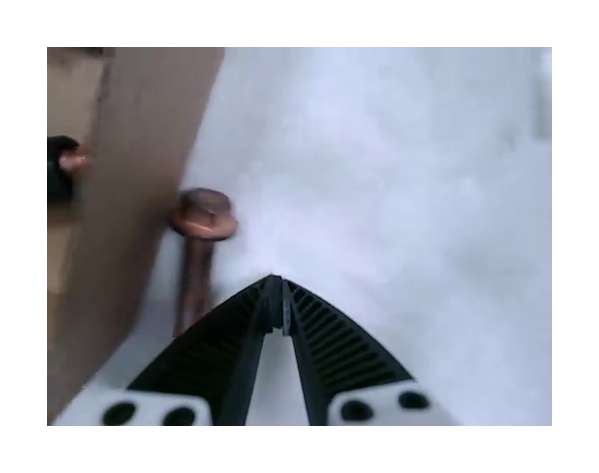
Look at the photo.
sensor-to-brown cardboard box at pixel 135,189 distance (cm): 8.9
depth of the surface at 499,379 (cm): 13.2
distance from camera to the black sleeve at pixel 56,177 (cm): 10.3
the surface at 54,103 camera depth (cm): 11.3
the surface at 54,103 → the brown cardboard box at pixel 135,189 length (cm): 5.4
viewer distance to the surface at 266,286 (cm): 12.4
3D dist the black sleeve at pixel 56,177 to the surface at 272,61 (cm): 7.2
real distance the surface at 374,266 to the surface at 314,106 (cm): 5.6
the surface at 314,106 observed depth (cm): 11.0
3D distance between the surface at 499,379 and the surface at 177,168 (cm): 13.6
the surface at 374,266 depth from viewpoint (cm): 12.4
